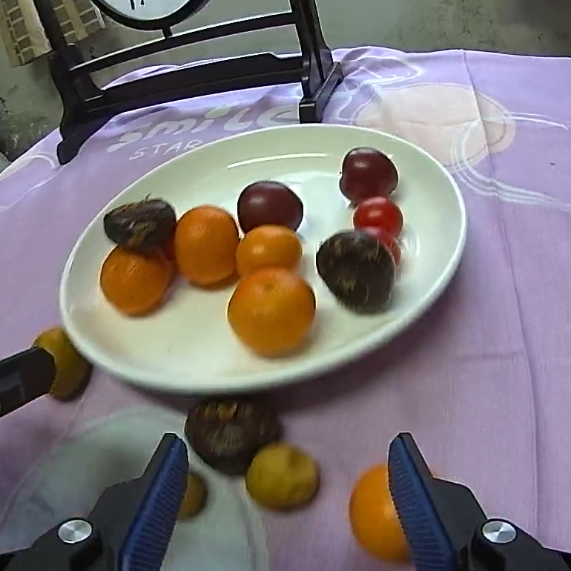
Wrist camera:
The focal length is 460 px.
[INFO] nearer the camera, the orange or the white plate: orange
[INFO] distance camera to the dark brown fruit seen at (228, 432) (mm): 189
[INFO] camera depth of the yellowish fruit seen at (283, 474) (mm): 170
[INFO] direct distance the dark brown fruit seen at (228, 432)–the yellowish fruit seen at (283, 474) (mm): 32
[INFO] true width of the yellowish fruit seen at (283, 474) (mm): 29
